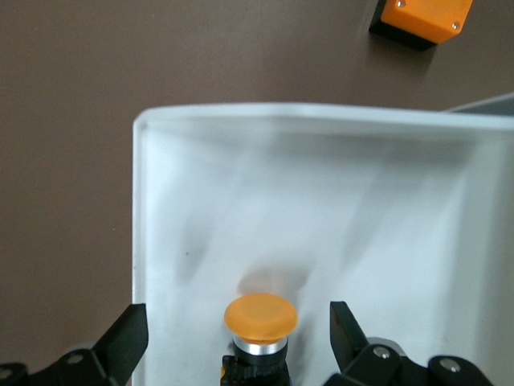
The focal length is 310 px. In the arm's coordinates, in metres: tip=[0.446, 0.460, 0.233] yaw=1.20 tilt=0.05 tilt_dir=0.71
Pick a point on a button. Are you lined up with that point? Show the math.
Button: pixel (259, 320)
Spot straight below the gripper: (238, 307)
Offset right in the picture ≈ 0.010 m
Offset up in the picture ≈ -0.003 m
Picture right, in the arm's axes = (cos(yaw), sin(yaw)) = (cos(1.20), sin(1.20)) = (0.362, 0.932)
Picture up, in the arm's axes = (-sin(yaw), cos(yaw)) = (-0.932, 0.362)
Move = offset right × picture right + offset up × picture up = 0.010 × (0.362, 0.932) + (-0.003) × (-0.932, 0.362) = (0.006, 0.008) m
Goal = tip + move = (0.446, 0.460) + (0.006, 0.008) = (0.452, 0.468) m
Length of the move = √(0.006² + 0.008²) = 0.010 m
Lined up (within 0.02 m)? 0.010 < 0.02, so yes
